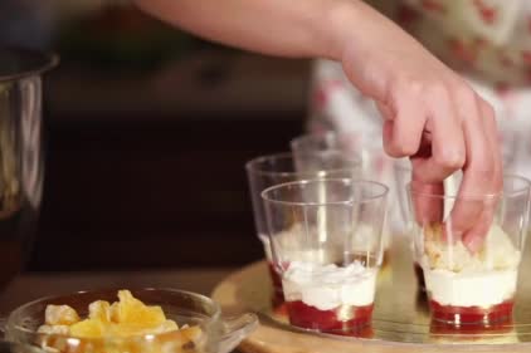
Input: Guess how far the diced orange fruit at column 137, row 312 is from the lens.
Output: 97.6 cm
Input: What is the depth value of the glass dessert cup at column 327, row 250?
Output: 112.6 cm
Input: Distance of pixel column 527, row 299 from the lens?
Output: 116.6 cm
Input: In the actual world, the glass dessert cup at column 327, row 250 is how far from the white cream layer at column 329, row 284?
Output: 3.1 cm
Input: Work out how far the red jelly layer at column 330, row 317 is from the camera's viewpoint.
Output: 110.1 cm
Input: checking depth order, the white cream layer at column 329, row 284 or the glass bowl rim at column 29, row 332 nearer the camera?
Output: the glass bowl rim
